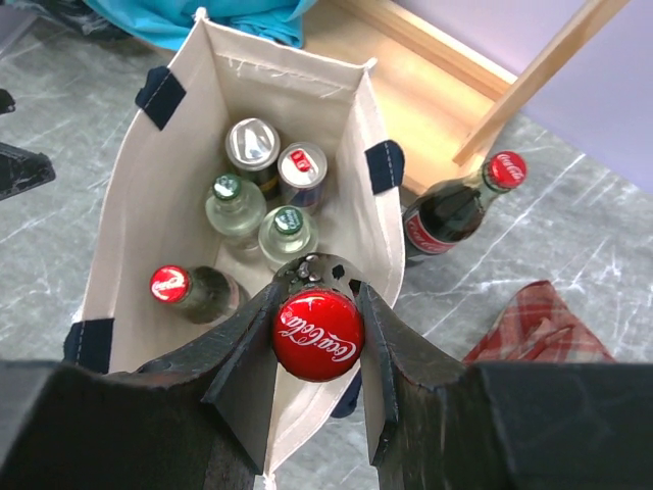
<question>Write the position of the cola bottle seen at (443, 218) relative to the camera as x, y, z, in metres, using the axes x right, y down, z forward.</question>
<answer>(0.098, -0.022, 0.362)</answer>
